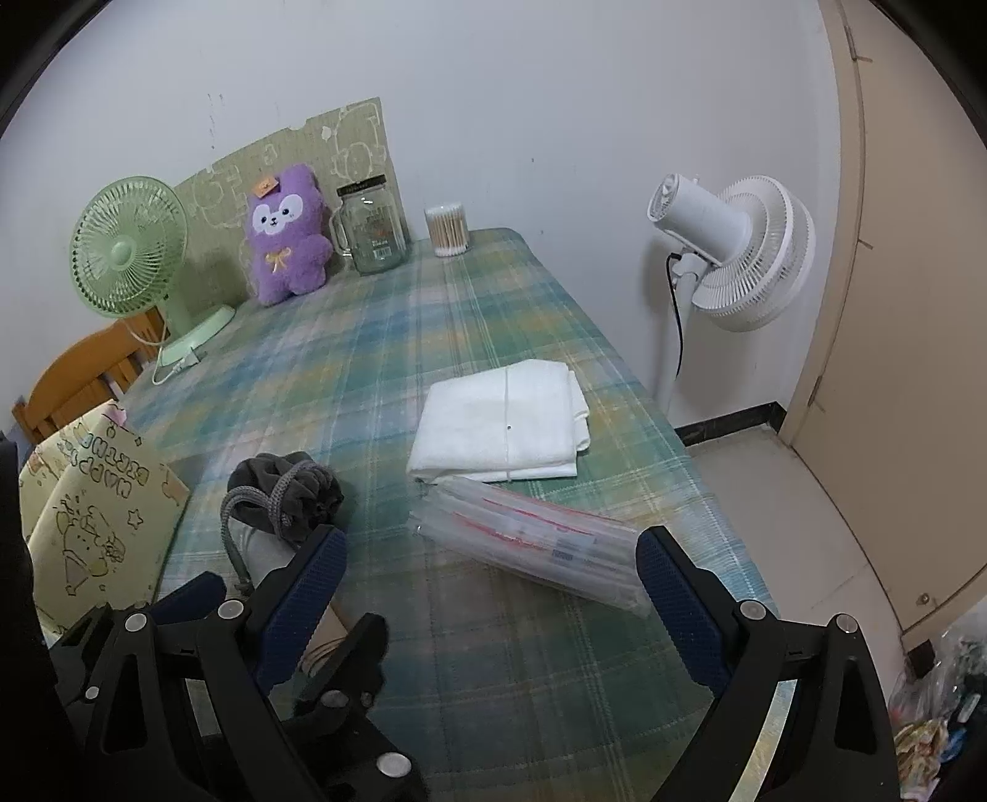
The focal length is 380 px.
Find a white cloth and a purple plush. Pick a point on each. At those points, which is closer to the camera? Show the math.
White cloth: at (516, 421), depth ≈ 19.2 cm
Purple plush: at (293, 252), depth ≈ 47.4 cm
Compare the depths: 19.2 < 47.4
Closer to the camera: white cloth
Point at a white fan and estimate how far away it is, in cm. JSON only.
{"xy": [748, 237], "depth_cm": 43.7}
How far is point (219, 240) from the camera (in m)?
0.51
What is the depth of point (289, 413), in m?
0.28
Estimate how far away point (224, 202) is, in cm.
46.4
